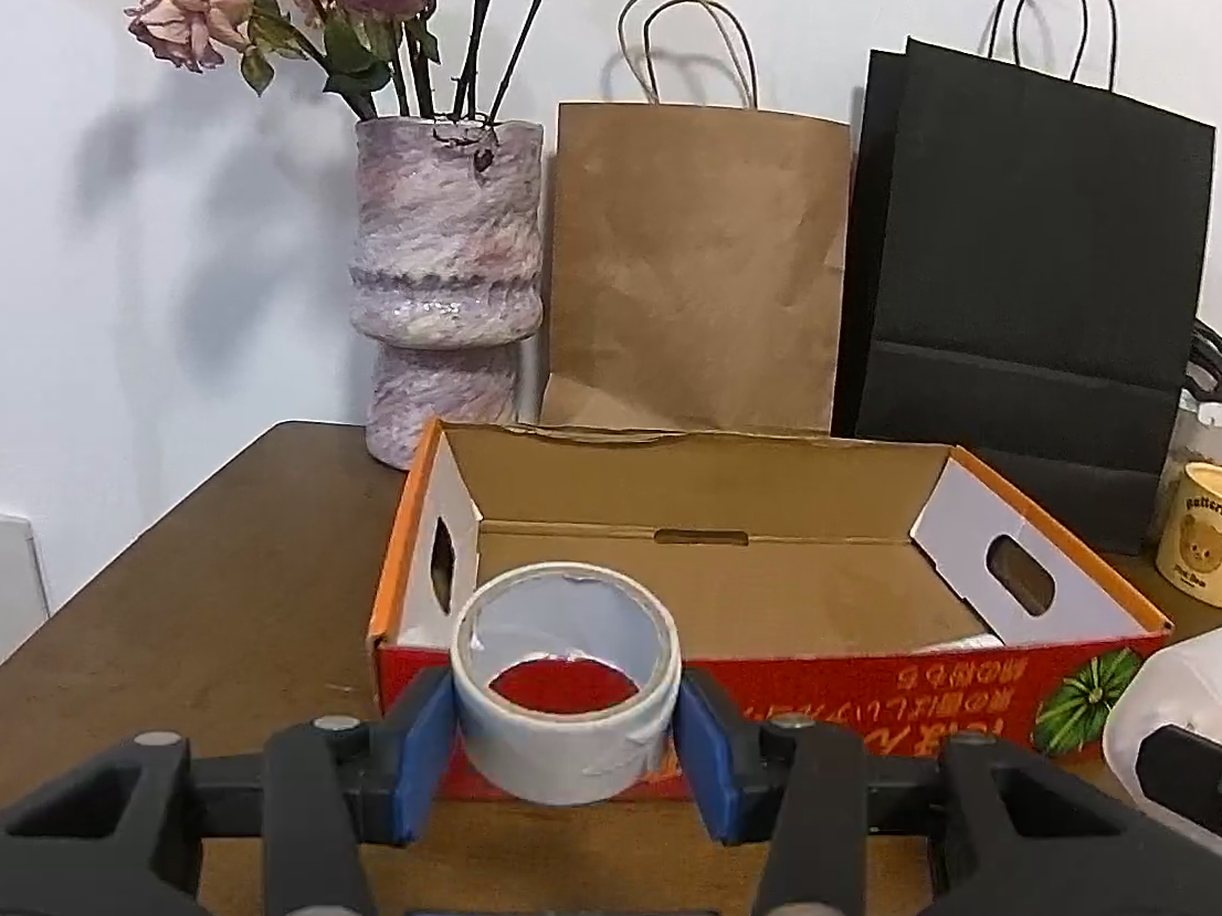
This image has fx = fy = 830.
Input: Would cropping away the left half of this picture keep the part of the black bag located at <1029, 218> in view?
Output: yes
Input: Taking max over x of the image's centre point and the black bag located at <1029, 218>, which would be picked, the object or the centre?
Output: the object
